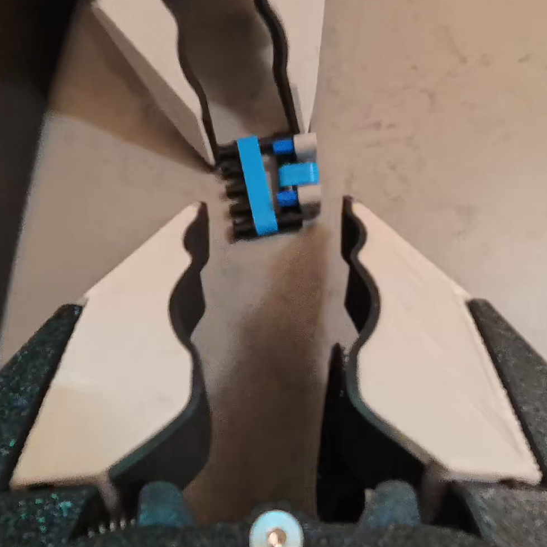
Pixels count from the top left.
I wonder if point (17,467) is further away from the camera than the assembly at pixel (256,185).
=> No.
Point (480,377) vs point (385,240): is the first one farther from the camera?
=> No.
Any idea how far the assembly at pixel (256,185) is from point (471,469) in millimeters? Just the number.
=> 122
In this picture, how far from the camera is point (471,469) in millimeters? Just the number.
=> 64
